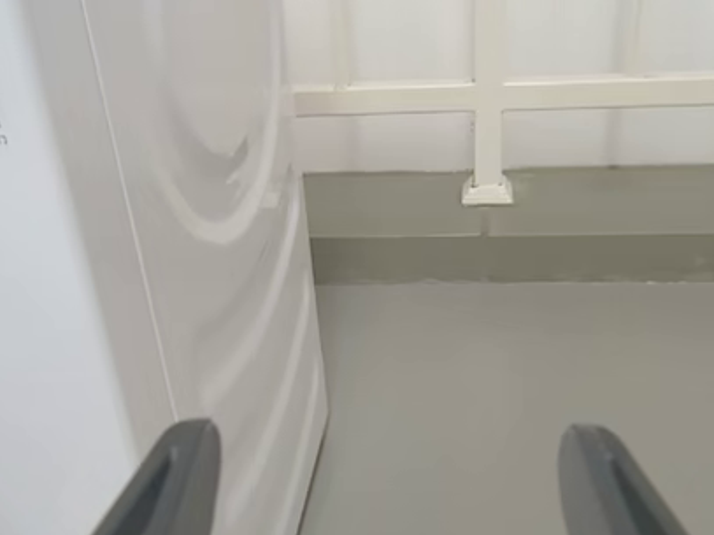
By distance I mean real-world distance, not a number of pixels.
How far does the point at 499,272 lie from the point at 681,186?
1.084 feet

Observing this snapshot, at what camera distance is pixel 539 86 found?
1241 mm

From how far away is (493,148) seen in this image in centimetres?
127.3

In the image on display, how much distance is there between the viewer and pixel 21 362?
0.400 meters

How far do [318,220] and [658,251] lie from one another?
48.3cm

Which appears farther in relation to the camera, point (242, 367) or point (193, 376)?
point (242, 367)

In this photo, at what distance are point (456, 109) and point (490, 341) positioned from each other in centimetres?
36.0

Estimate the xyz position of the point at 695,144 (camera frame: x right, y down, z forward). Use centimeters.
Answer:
(52.9, -19.2, 139.0)

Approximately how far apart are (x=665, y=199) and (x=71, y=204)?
108.7 centimetres

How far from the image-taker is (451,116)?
1.346 metres

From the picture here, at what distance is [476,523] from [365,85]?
2.418 feet

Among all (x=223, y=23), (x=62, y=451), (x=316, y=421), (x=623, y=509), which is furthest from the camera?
(x=316, y=421)

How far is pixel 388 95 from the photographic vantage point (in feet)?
4.182

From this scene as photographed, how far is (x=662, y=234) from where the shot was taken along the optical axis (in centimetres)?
117.7

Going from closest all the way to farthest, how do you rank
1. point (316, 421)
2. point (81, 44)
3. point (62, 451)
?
point (81, 44) → point (62, 451) → point (316, 421)

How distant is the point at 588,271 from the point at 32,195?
3.137 feet

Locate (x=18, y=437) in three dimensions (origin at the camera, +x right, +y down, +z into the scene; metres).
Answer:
(-0.168, 0.084, 0.419)

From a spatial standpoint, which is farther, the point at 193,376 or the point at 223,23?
the point at 223,23

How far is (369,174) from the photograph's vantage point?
1432 millimetres

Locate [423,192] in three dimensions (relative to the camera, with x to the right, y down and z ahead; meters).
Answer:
(0.099, -0.115, 1.362)

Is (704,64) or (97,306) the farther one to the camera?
(704,64)

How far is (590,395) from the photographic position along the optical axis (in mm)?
959

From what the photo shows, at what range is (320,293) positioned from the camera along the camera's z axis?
1246 millimetres
